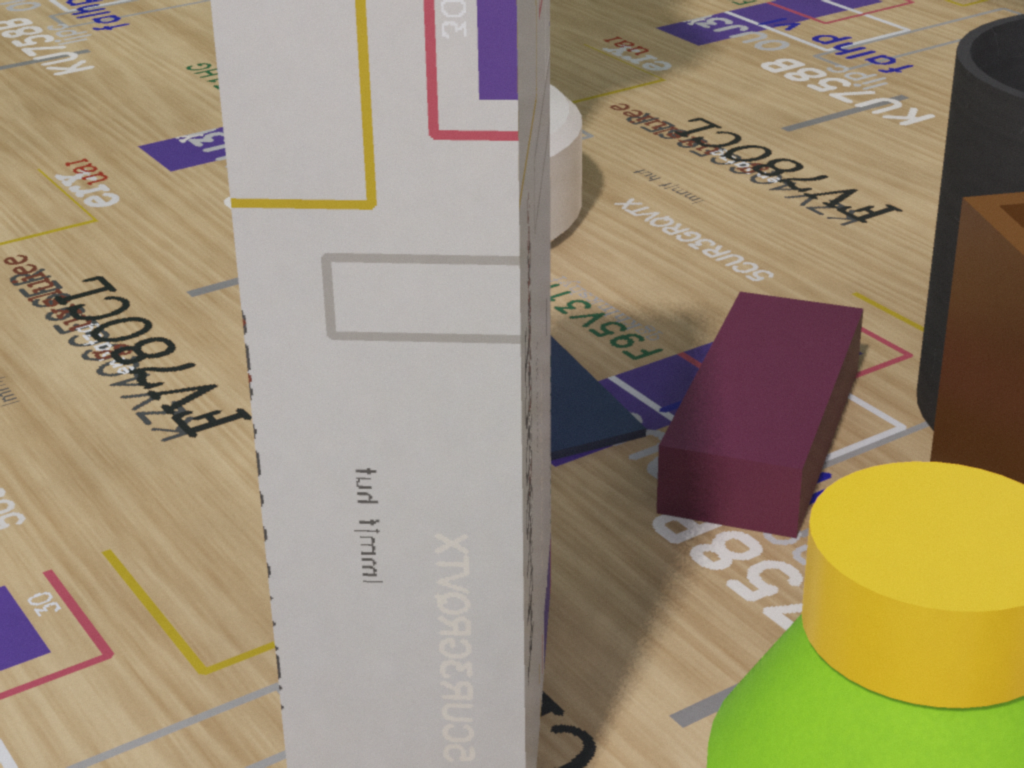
Operator: Give the range difference of the block at (760, 415) relative to point (1021, 746). In centimetres, please.
Robot: 21.1
Operator: Give the range difference of point (173, 122) relative to point (836, 407). In centimetres, please.
Robot: 20.0
Operator: How far does the camera sit from point (315, 183) in centimetres?
Robot: 23.7
Operator: Find the depth of point (532, 168). In centimetres, please.
Robot: 26.8
Operator: How much distance lies between the block at (760, 415) and point (375, 597), point to point in centimetres?
Robot: 15.6
Operator: What distance is point (375, 597) from the camera at in centimetres?
Robot: 27.1
Operator: What's the range from the camera to point (287, 320) in centimetres?
Robot: 24.8
